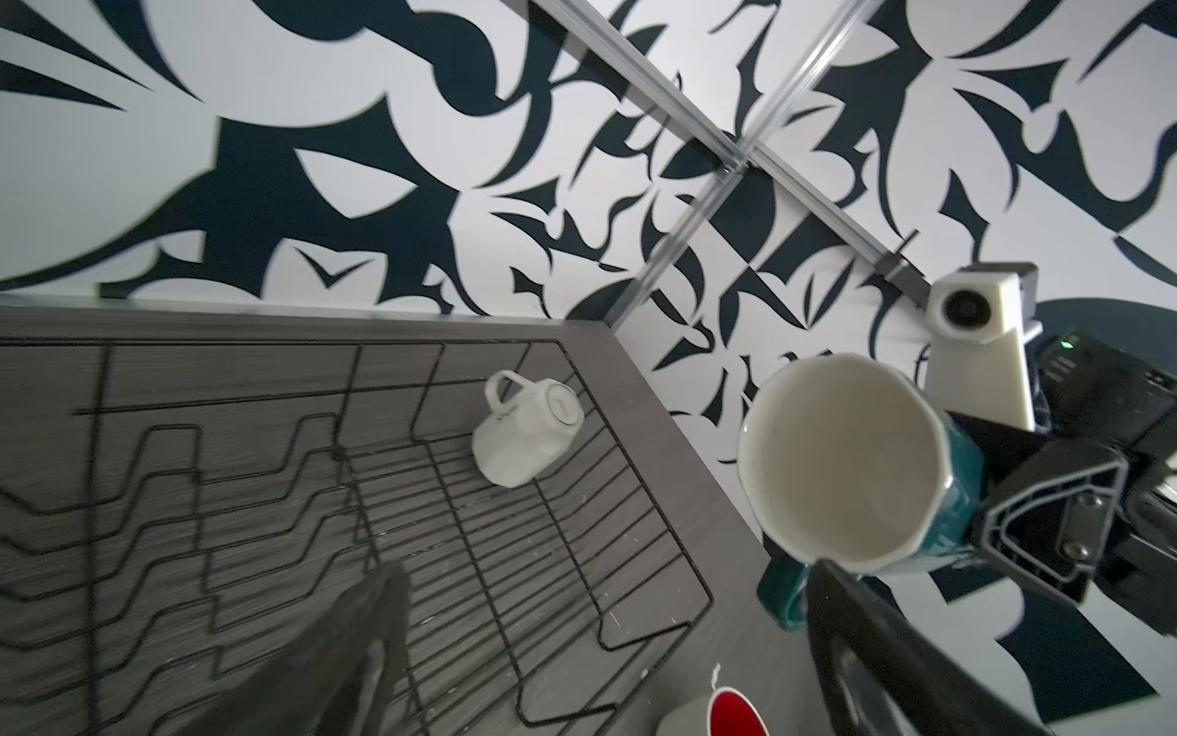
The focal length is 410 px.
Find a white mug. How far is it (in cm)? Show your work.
Position in the image: (526, 436)
Endpoints: (513, 487), (540, 380)
Span in pixels = √((540 - 513)² + (487 - 380)²) = 110 px
Physical span ≈ 12.1 cm
Depth = focal length · physical span / span in pixels = 410 · 12.1 / 110 = 45.1 cm
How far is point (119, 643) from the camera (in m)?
0.250
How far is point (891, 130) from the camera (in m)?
0.669
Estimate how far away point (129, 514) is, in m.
0.287
